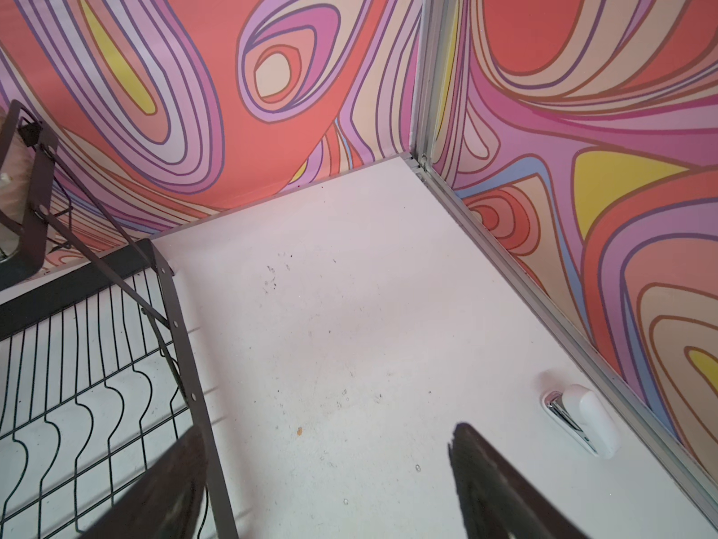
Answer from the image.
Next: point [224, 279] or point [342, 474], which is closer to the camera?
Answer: Point [342, 474]
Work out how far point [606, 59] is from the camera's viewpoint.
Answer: Approximately 0.310 m
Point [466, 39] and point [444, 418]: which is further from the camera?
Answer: Point [466, 39]
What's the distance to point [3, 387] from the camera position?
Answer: Approximately 0.332 m
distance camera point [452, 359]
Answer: Approximately 0.373 m
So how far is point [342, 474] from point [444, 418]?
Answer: Approximately 0.119 m
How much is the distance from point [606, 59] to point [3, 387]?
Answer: Approximately 0.753 m
